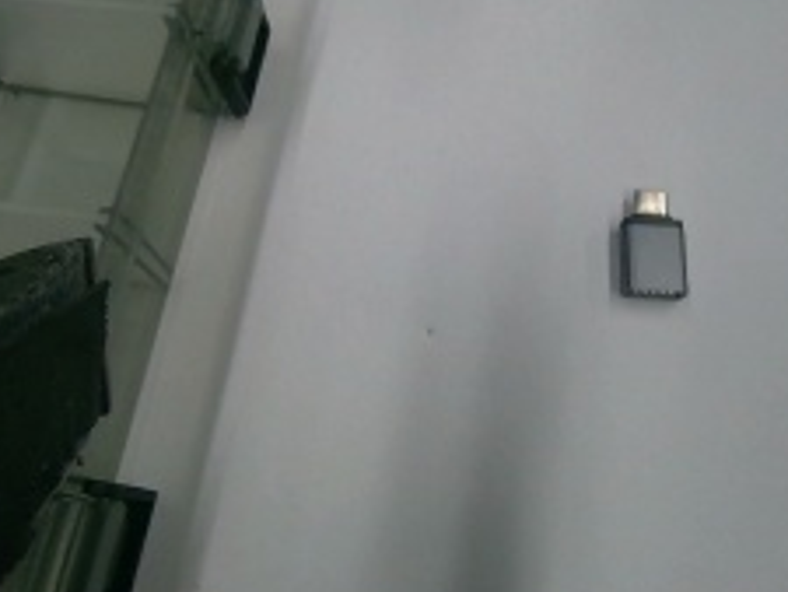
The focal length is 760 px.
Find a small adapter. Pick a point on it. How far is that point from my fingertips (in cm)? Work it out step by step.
Where the fingertips would meet: at (471, 268), depth ≈ 11.4 cm
Small adapter: at (649, 232), depth ≈ 17.9 cm
Forward = object depth − fingertip depth = 17.9 − 11.4 = 6.5 cm
Right of the fingertips ≈ 4.8 cm
Down from the fingertips ≈ -0.4 cm
Straight-line distance = √(forward² + right² + down²) = √(6.5² + 4.8² + (-0.4)²) = 8.1 cm
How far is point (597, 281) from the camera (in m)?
0.182
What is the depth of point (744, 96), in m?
0.201
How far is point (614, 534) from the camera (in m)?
0.162
